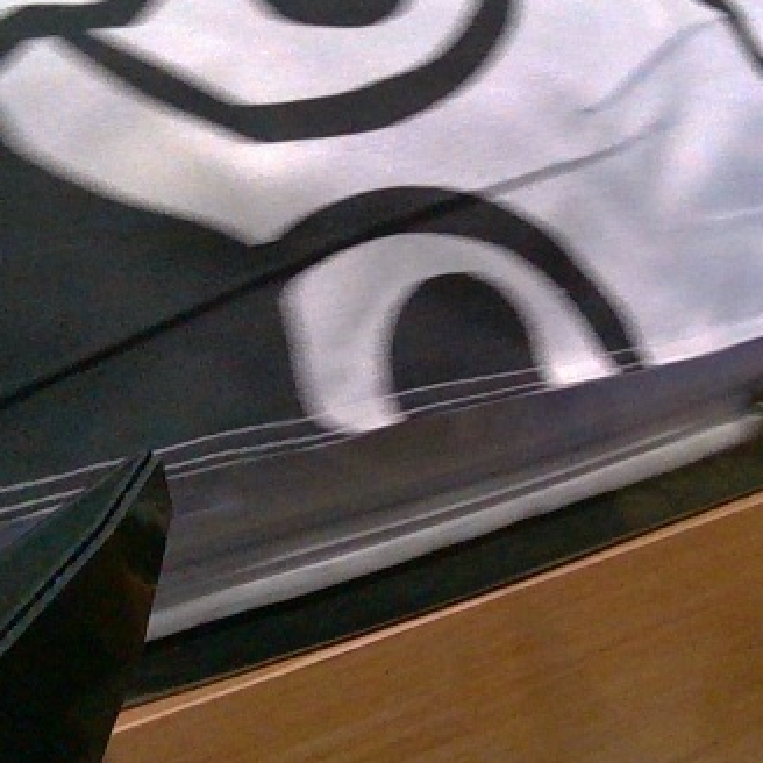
1. Check whether the end effector's approach axis comes within 0.011 m of the black-and-white patterned duvet at (410,77). True or false?
false
2. Moving forward 0.22 m along where it's aimed, does the hand stay short of the black-and-white patterned duvet at (410,77)? True or false?
false
